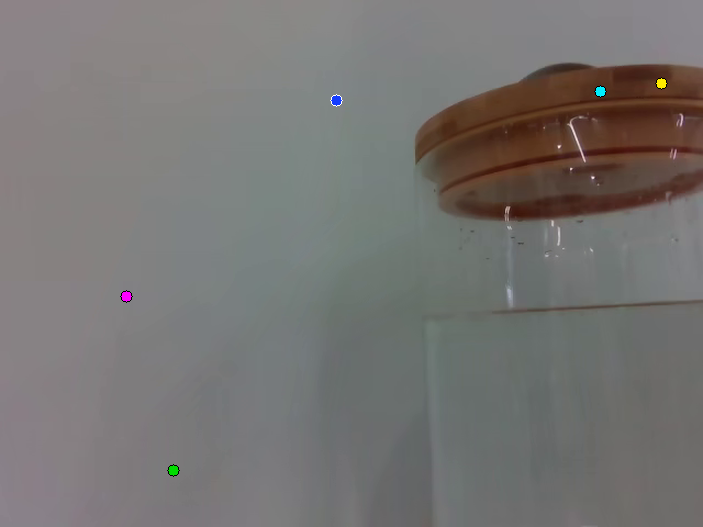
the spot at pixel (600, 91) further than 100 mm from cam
Yes.

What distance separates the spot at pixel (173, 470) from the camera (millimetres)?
376 mm.

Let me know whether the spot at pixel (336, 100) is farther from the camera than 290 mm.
Yes.

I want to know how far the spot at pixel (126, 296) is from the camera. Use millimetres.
386 mm.

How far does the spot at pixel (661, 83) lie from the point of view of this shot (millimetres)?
248 mm.

